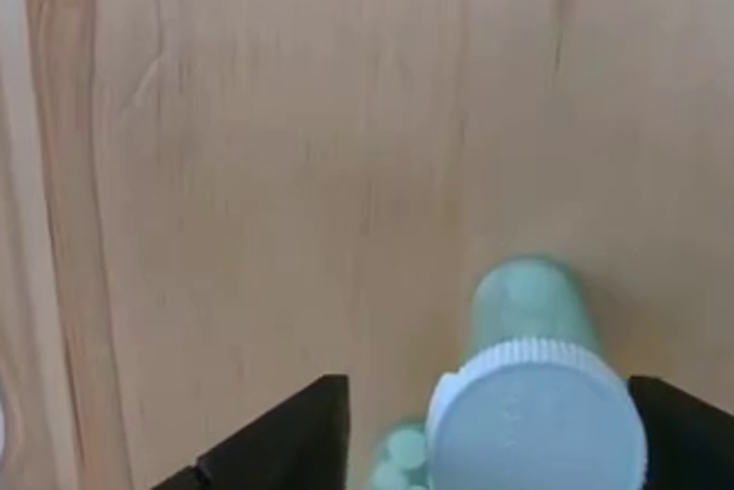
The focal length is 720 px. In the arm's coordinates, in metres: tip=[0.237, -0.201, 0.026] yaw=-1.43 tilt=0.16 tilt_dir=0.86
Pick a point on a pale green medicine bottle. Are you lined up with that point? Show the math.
Pale green medicine bottle: pixel (534, 426)
Where the gripper would land: (500, 412)
Error right in the picture ≈ 0.005 m
Error up in the picture ≈ 0.010 m
Picture right, in the arm's axes = (cos(yaw), sin(yaw)) = (cos(-1.43), sin(-1.43)) = (0.140, -0.990)
Picture up, in the arm's axes = (-sin(yaw), cos(yaw)) = (0.990, 0.140)
Move = error right × picture right + error up × picture up = 0.005 × (0.140, -0.990) + 0.010 × (0.990, 0.140) = (0.011, -0.004) m
Goal = tip + move = (0.237, -0.201) + (0.011, -0.004) = (0.248, -0.205) m
Distance to move = √(0.011² + (-0.004)²) = 0.012 m
Lined up (within 0.02 m)? 0.012 < 0.02, so yes
